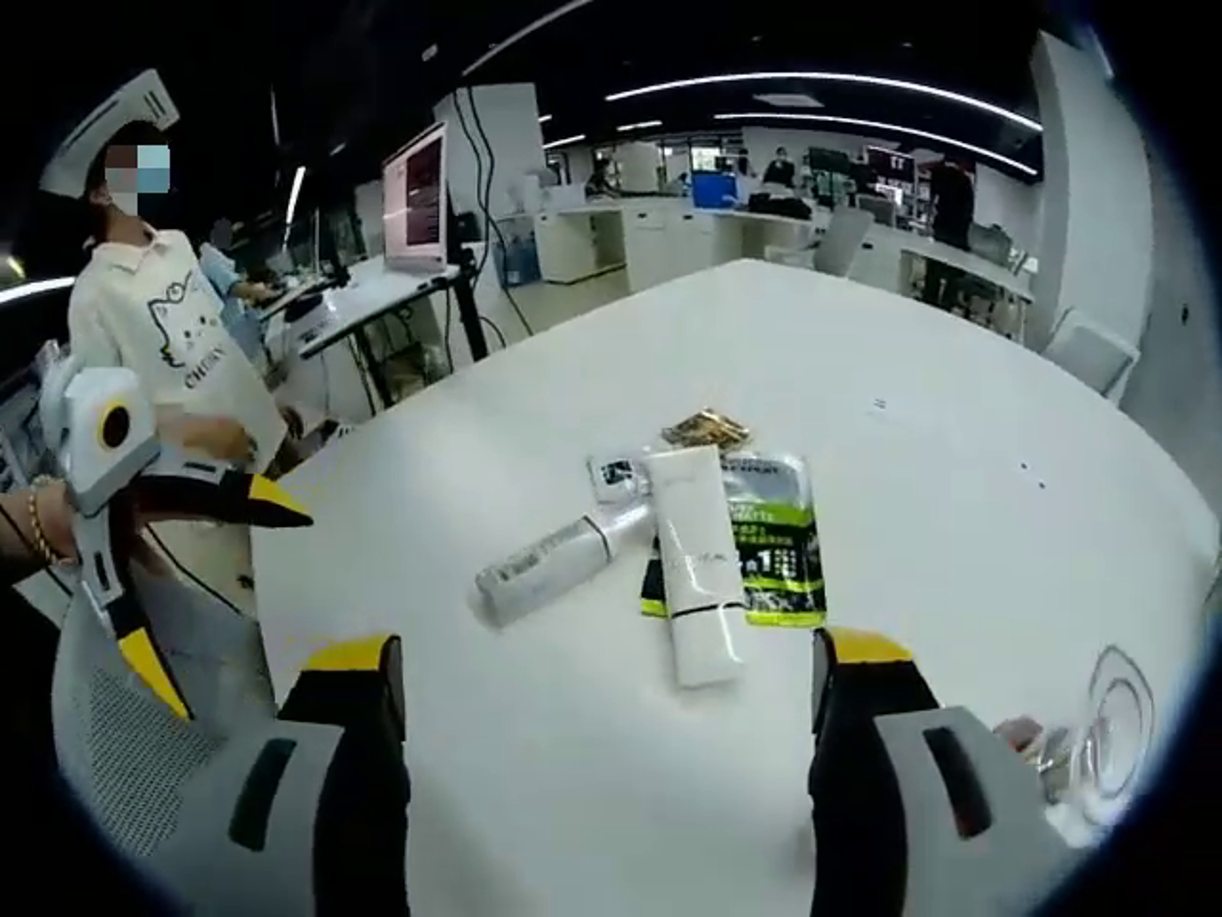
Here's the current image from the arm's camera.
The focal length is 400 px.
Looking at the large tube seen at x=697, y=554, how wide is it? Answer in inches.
1.7 in
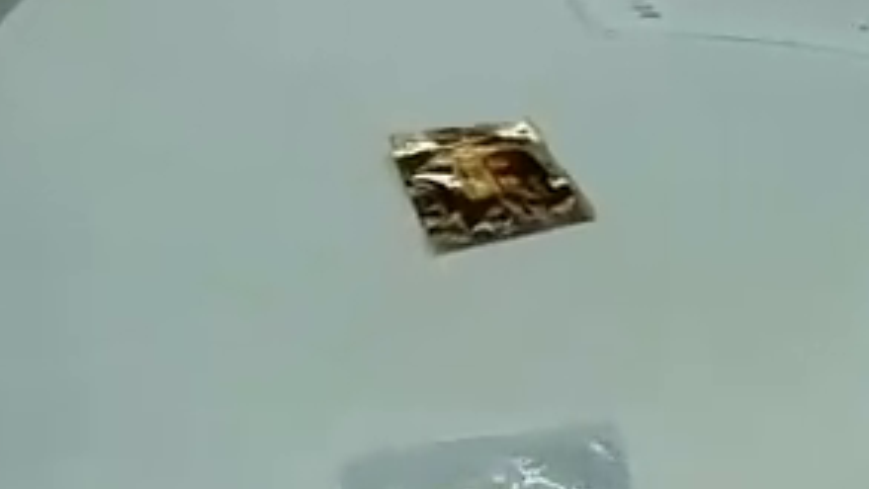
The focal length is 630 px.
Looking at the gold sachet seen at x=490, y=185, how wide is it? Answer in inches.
2.5 in
